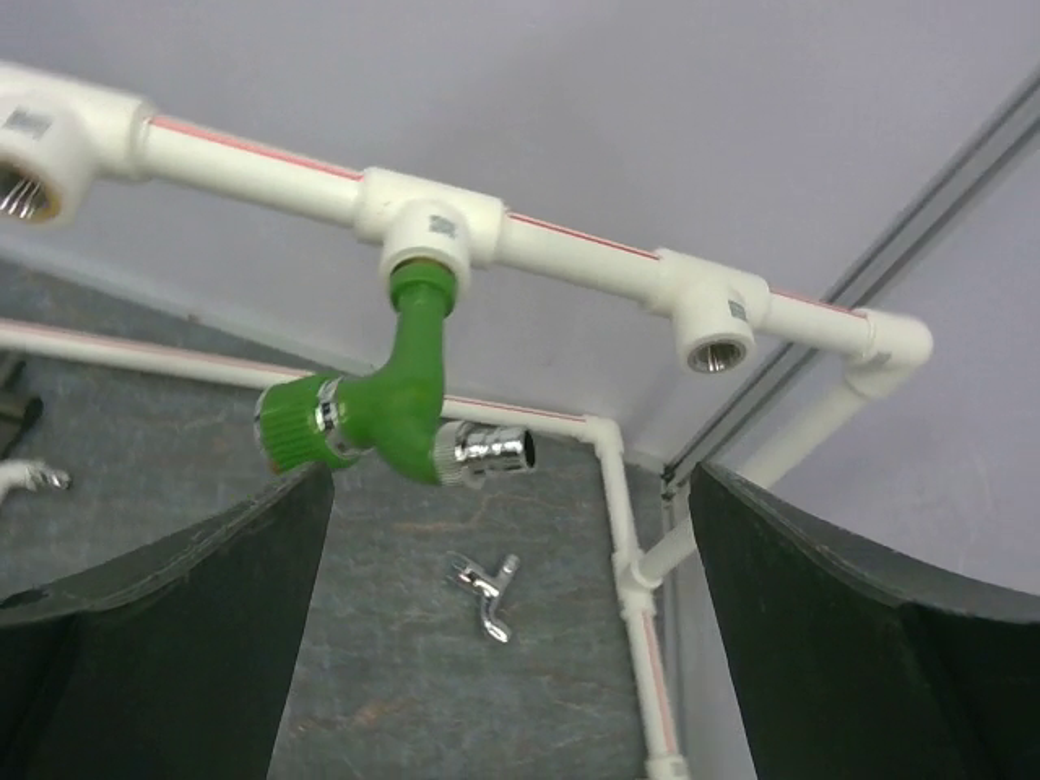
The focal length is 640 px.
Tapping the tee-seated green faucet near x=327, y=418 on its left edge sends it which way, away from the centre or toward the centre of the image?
toward the centre
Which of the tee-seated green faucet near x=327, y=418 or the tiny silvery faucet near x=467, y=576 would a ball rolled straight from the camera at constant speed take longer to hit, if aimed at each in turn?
the tiny silvery faucet
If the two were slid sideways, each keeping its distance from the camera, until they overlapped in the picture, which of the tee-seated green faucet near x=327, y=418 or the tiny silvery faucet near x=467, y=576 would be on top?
the tee-seated green faucet
